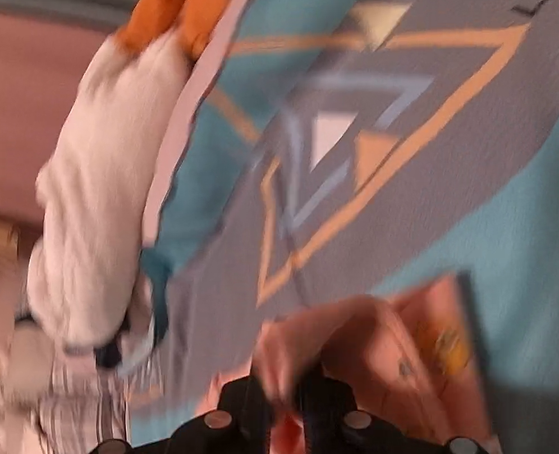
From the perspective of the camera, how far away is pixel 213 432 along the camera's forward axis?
0.069 metres

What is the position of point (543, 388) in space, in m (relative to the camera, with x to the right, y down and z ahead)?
(0.082, 0.047, 0.074)

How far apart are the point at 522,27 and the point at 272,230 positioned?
20.9 cm

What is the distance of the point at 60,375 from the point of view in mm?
921

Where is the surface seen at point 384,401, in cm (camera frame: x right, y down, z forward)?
(3.5, 5.8, 10.1)

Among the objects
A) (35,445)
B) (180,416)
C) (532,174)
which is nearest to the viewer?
(532,174)

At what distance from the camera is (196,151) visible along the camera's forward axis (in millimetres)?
275

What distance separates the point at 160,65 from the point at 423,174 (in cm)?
37.4

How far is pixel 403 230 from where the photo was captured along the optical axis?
149mm

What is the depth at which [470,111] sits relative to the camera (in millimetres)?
126

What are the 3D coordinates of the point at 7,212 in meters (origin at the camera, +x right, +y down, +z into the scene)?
(-1.273, -0.111, 1.247)

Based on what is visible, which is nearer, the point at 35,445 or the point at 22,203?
the point at 35,445

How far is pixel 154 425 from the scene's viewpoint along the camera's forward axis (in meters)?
0.470

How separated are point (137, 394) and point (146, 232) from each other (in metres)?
0.428

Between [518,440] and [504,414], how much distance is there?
0.011 meters

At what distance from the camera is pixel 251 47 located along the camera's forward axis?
20.4 cm

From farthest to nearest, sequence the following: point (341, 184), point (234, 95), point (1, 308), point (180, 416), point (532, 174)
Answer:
point (1, 308) > point (180, 416) > point (234, 95) > point (341, 184) > point (532, 174)

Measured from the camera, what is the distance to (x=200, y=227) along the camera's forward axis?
34.6 centimetres

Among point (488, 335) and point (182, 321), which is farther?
point (182, 321)

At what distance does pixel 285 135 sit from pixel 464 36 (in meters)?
0.152

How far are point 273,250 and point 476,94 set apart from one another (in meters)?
0.171

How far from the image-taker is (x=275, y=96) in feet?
0.777
